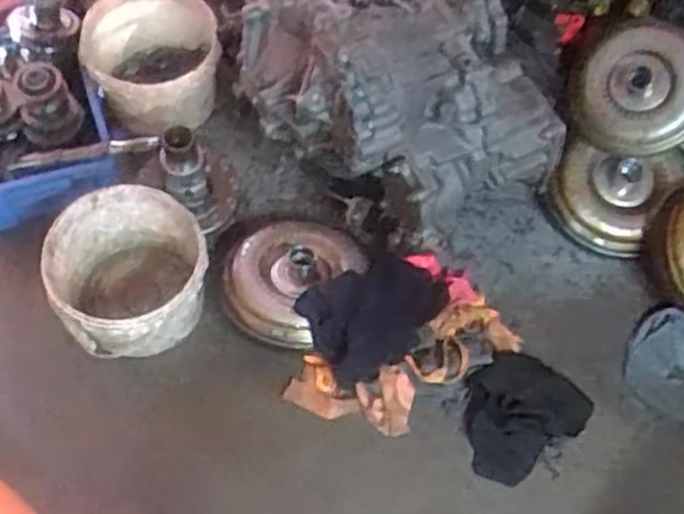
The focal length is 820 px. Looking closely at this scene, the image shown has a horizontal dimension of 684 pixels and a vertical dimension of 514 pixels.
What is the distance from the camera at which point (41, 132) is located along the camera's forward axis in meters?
1.34

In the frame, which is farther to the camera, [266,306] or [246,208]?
[246,208]

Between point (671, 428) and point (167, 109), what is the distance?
0.97m

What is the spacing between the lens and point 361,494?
1225 millimetres

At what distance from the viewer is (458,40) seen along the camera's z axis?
1.14m

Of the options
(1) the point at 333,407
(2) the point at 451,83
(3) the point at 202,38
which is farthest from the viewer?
(3) the point at 202,38

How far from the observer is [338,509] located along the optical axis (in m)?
1.23

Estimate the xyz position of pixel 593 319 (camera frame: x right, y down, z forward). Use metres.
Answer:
(0.409, 0.102, 1.333)

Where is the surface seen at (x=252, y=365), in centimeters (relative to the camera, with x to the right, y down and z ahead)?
(-14.0, 16.8, 127.0)

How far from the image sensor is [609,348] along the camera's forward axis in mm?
1316

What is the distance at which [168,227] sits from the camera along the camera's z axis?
1312 mm

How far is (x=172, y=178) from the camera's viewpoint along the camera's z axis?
128.4 centimetres

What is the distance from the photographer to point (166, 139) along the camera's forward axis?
4.130 feet

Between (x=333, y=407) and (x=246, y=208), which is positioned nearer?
(x=333, y=407)

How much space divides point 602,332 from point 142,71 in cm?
92.8

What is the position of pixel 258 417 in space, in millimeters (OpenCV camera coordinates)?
(-130, 249, 1265)

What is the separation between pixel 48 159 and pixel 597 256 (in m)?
0.92

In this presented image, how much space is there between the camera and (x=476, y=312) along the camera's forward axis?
130.5 cm

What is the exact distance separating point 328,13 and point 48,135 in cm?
54.6

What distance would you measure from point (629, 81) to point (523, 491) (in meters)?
0.66

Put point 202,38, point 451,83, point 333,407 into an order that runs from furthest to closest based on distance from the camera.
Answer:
point 202,38, point 333,407, point 451,83

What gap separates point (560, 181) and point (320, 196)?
40.4 centimetres
